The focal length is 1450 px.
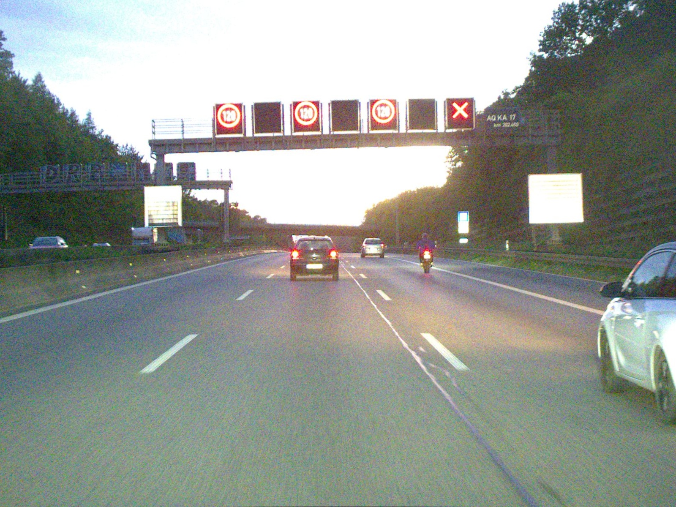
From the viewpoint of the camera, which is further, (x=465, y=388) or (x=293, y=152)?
(x=293, y=152)

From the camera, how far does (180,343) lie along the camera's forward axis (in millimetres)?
20226

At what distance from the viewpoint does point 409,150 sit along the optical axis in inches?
2813

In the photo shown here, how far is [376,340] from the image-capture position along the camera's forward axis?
2051 cm

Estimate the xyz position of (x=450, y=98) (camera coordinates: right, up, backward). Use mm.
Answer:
(5507, 7580, -71079)

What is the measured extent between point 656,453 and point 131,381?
6482mm

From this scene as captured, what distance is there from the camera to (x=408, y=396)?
13.7m

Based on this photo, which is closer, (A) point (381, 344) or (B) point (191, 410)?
(B) point (191, 410)

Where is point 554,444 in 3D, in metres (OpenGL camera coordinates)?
(1.59, -1.39, -10.63)

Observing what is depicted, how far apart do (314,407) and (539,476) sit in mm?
3816

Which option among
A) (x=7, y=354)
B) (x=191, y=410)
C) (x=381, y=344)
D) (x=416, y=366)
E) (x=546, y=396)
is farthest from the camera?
(x=381, y=344)

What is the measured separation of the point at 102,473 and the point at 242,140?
207 ft

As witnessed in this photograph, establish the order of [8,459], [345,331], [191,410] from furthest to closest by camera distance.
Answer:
[345,331] → [191,410] → [8,459]

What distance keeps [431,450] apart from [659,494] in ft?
6.64

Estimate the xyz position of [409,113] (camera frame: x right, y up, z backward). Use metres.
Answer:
(3.51, 6.83, -71.02)

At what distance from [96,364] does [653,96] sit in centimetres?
5497

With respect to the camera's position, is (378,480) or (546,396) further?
(546,396)

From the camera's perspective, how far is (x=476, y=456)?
9994mm

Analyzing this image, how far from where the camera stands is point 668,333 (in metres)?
11.5

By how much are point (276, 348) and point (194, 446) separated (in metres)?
8.81

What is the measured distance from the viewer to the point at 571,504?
8331 mm

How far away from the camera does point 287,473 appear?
9.29 m

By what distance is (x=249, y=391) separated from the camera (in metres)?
14.1
